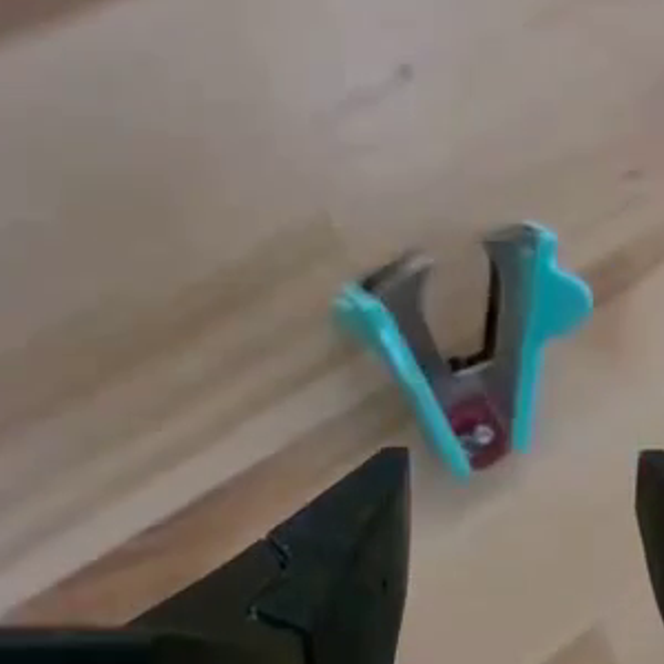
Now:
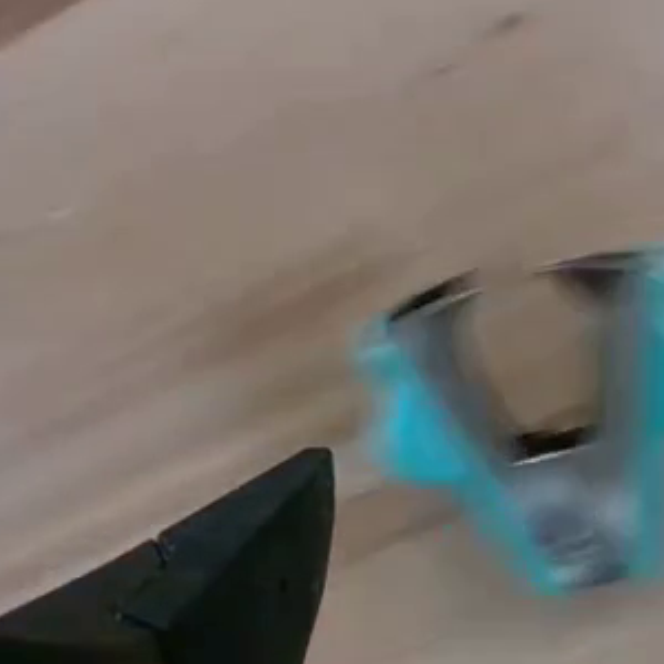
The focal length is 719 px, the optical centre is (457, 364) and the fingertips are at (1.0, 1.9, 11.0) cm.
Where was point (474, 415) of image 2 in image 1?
[422, 345]
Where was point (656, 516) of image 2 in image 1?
[532, 410]
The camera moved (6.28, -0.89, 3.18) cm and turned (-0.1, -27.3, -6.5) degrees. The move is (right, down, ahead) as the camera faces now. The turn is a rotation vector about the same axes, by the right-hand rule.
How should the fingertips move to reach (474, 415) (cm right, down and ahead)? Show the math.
In image 1: (422, 345)
Lens distortion: small
Without the rotation = (422, 345) rotated by (0.1, 27.3, 6.5) degrees = (787, 359)
Disparity in x = 787 - 474 = 313 px
Pixels from centre = 787 - 457 = 330 px
Depth = (focal length * move right - pixels from centre * move ahead) / disparity = (719 * 6.28 - 330 * 3.18) / 313 = (4515.32 - 1049.4) / 313 = 3465.92 / 313 = 11.1 cm
Right of the camera = (x - centre x) * depth / focal length = (474 - 457) * 11.1 / 719 = 0.3 cm
Down from the camera = (y - centre y) * depth / focal length = (415 - 364) * 11.1 / 719 = 0.8 cm
From the fingertips = (right, down, depth) - fingertips = (0.3, 0.8, 11.1) - (1.0, 1.9, 11.0) = (-0.7, -1.1, 0.1) cm
Between the fingers? maybe
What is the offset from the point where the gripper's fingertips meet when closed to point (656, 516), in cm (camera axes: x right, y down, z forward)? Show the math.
In image 1: (532, 410)
Lens distortion: small
Without the rotation = (532, 410) rotated by (0.1, 27.3, 6.5) degrees = (920, 449)
Disparity in x = 920 - 656 = 264 px
Pixels from centre = 920 - 457 = 463 px
Depth = (focal length * move right - pixels from centre * move ahead) / disparity = (719 * 6.28 - 463 * 3.18) / 264 = (4515.32 - 1472.34) / 264 = 3042.98 / 264 = 11.5 cm
Right of the camera = (x - centre x) * depth / focal length = (656 - 457) * 11.5 / 719 = 3.2 cm
Down from the camera = (y - centre y) * depth / focal length = (516 - 364) * 11.5 / 719 = 2.4 cm
From the fingertips = (right, down, depth) - fingertips = (3.2, 2.4, 11.5) - (1.0, 1.9, 11.0) = (2.2, 0.5, 0.5) cm
Between the fingers? maybe
